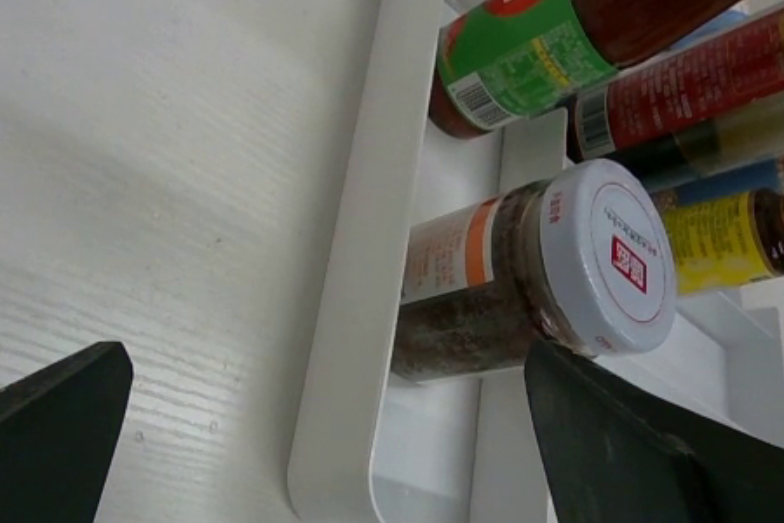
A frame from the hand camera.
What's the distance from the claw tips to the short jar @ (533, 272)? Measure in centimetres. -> approx. 8.1 cm
